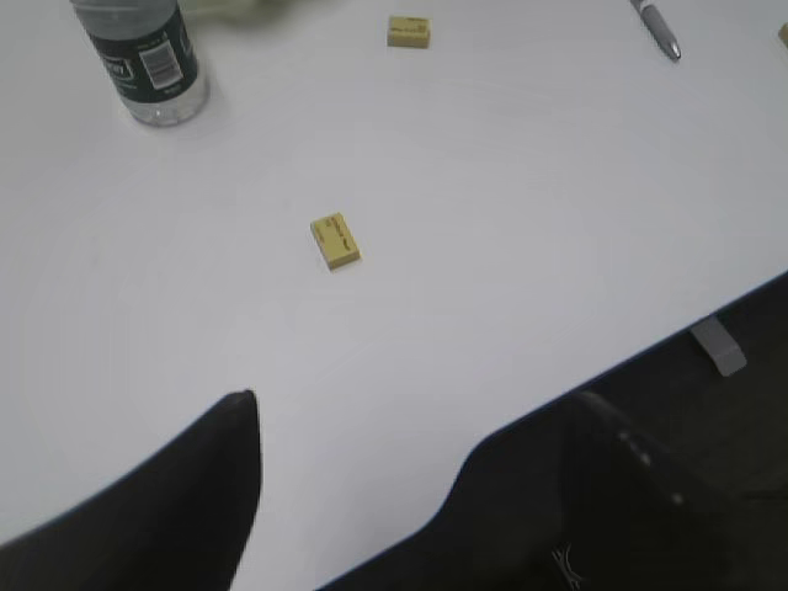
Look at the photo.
How much approach distance remains between the fingertips and the small yellow eraser @ (409, 31)?
Answer: ~40.4 cm.
Work out whether, in its camera frame, the gripper shifts up or down to point straight at the bottle @ (138, 36).
Answer: Up.
Estimate how far the small yellow eraser @ (409, 31) sits to the left or right of the gripper tips.
Answer: Right by 0.7 cm.
Tell me whether the bottle @ (138, 36) is left or right of the end effector.
Answer: Left.
How far vertically does the small yellow eraser @ (409, 31) sit from the gripper's forward line, in the gripper's own frame?
Answer: Up by 7.9 cm.
Please estimate how far the bottle @ (138, 36) lies ahead of the gripper tips along its pointing axis.
Answer: ~29.5 cm.
